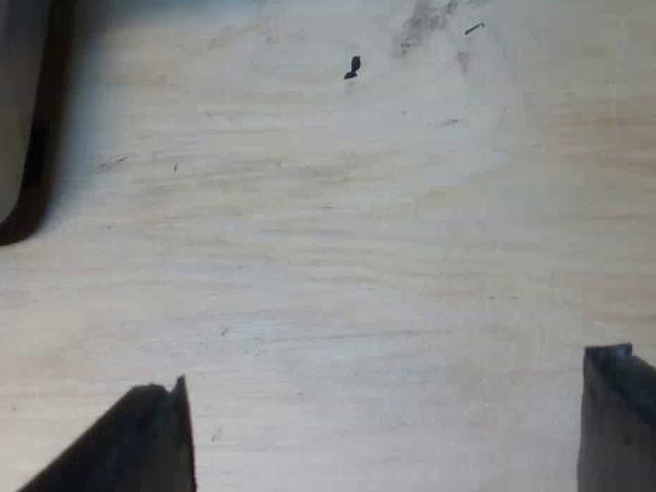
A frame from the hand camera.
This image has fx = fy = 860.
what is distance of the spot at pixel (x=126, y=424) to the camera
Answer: 0.099 m
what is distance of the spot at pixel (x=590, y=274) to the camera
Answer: 0.306 m
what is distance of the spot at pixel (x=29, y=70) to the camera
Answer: 0.362 m
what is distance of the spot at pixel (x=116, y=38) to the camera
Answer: 0.407 m
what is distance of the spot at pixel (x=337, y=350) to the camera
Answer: 0.307 m
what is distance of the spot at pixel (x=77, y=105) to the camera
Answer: 0.389 m
